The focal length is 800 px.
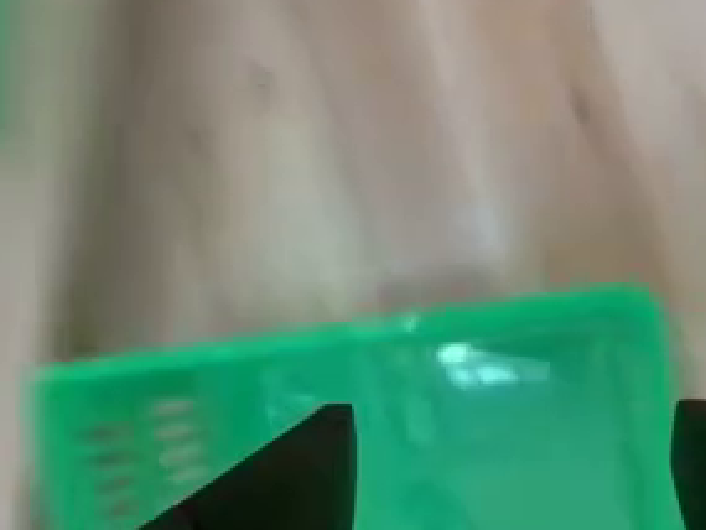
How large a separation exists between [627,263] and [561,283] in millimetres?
17

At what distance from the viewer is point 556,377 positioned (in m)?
0.199

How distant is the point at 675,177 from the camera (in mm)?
188

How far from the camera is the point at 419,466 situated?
21.2 cm

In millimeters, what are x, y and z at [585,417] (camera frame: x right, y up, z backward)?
(59, -39, -197)

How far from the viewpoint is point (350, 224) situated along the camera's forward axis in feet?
0.717

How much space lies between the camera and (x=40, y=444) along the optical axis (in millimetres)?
198

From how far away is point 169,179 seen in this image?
24.0 centimetres

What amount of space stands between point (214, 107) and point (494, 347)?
0.340 feet

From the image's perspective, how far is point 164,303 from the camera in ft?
0.797

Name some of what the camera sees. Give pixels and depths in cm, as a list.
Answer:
- green basket (457,464): 20.9 cm

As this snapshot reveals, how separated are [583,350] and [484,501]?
0.048 metres

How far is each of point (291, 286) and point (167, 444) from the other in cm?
5.4

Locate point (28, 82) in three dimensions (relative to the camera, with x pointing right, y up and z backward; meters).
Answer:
(-0.082, 0.046, -0.217)

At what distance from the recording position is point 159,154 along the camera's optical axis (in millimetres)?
241
